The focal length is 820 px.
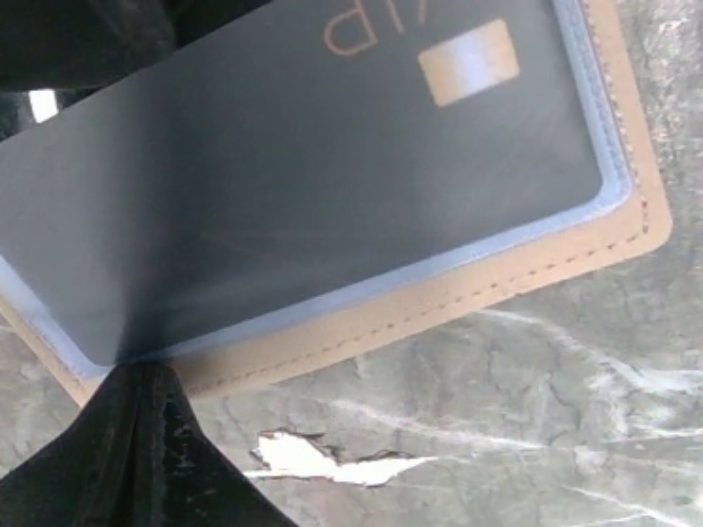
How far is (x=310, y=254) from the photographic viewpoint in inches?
5.12

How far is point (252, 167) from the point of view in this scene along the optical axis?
12.0cm

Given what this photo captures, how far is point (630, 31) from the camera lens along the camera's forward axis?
4.68 inches

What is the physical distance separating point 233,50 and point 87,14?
0.096ft

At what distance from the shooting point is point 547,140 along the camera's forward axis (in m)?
0.12

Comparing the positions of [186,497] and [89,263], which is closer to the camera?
[186,497]

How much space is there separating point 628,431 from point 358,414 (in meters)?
0.05

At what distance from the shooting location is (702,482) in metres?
0.17

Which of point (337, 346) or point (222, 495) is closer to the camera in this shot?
point (222, 495)

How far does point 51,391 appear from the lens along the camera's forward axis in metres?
0.15

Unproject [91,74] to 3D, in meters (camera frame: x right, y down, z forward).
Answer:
(-0.031, -0.023, 0.094)

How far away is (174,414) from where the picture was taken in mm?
111

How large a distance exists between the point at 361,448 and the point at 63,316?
6.4cm

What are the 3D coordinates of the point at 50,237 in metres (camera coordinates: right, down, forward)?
(-0.048, -0.004, 0.124)

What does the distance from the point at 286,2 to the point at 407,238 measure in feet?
0.14

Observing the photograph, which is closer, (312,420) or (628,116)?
(628,116)

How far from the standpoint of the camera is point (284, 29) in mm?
109

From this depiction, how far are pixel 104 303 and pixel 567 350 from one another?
3.14 inches

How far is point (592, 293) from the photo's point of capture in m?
0.14

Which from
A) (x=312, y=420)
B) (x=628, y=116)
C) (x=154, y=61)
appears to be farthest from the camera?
(x=312, y=420)

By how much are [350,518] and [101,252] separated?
0.271 ft

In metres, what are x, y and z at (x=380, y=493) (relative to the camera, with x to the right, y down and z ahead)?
(0.005, 0.047, 0.170)

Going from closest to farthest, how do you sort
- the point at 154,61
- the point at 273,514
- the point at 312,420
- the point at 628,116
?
the point at 273,514 < the point at 154,61 < the point at 628,116 < the point at 312,420
